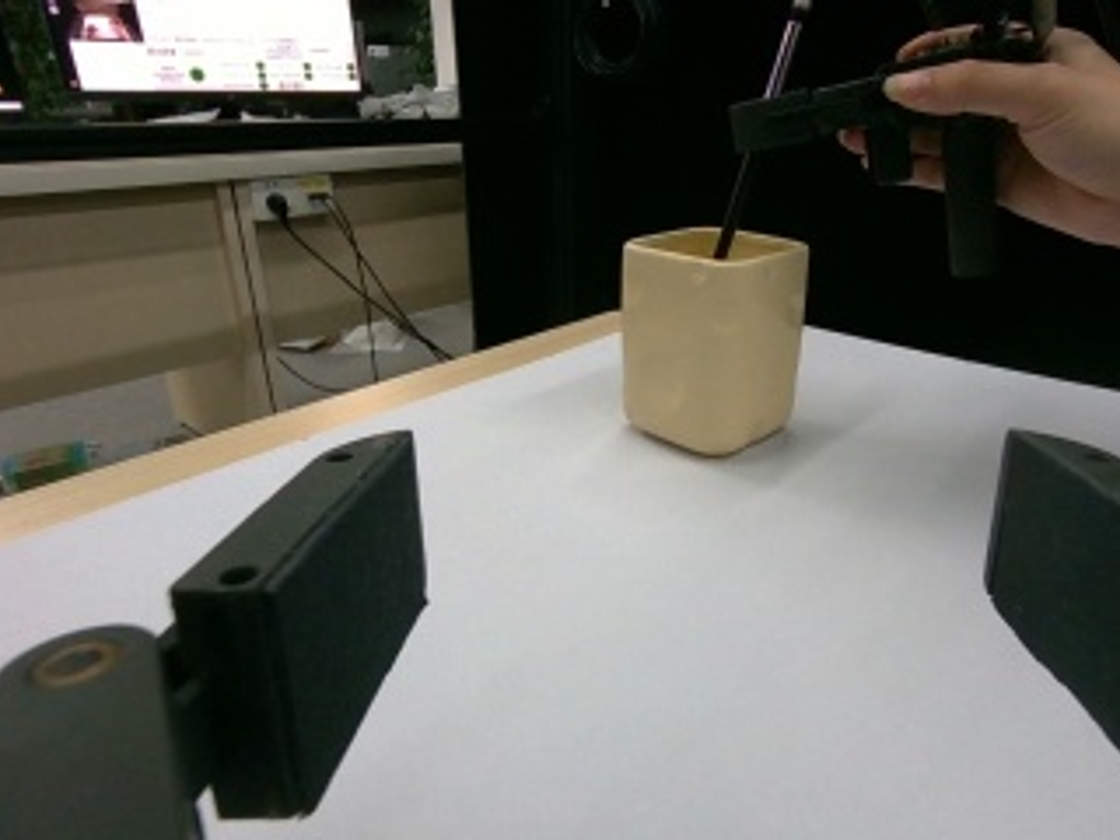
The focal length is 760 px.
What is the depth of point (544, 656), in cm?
27.3
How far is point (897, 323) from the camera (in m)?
1.080
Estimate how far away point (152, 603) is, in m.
0.290
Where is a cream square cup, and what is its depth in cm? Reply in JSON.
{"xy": [712, 309], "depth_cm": 38.1}
